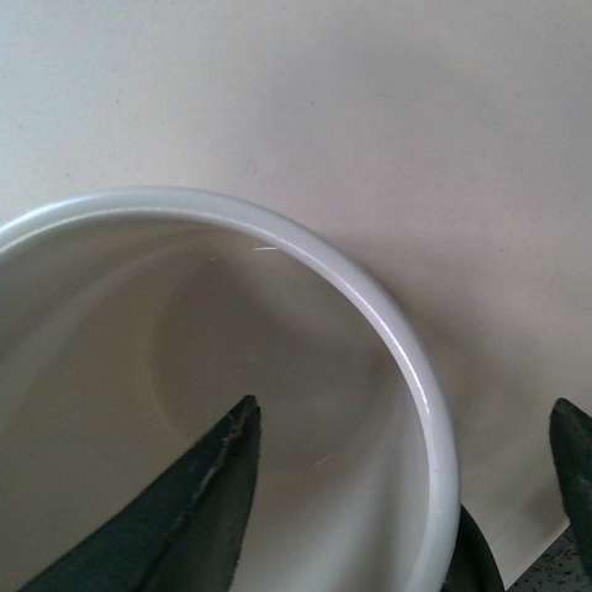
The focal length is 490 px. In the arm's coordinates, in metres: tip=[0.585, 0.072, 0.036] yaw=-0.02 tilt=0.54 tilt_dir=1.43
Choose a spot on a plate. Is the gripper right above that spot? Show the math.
Plate: at (535, 167)
Spot straight below the gripper: (403, 411)
Error right in the picture ≈ 0.049 m
Error up in the picture ≈ 0.066 m
Picture right, in the arm's axes = (cos(yaw), sin(yaw)) = (cos(-0.02), sin(-0.02)) = (1.000, -0.020)
Picture up, in the arm's axes = (-sin(yaw), cos(yaw)) = (0.020, 1.000)
Move = error right × picture right + error up × picture up = 0.049 × (1.000, -0.020) + 0.066 × (0.020, 1.000) = (0.050, 0.065) m
Target = tip + move = (0.585, 0.072) + (0.050, 0.065) = (0.635, 0.137) m
Distance to move = √(0.050² + 0.065²) = 0.082 m
Lined up (within 0.02 m)? 0.082 ≥ 0.02, so no
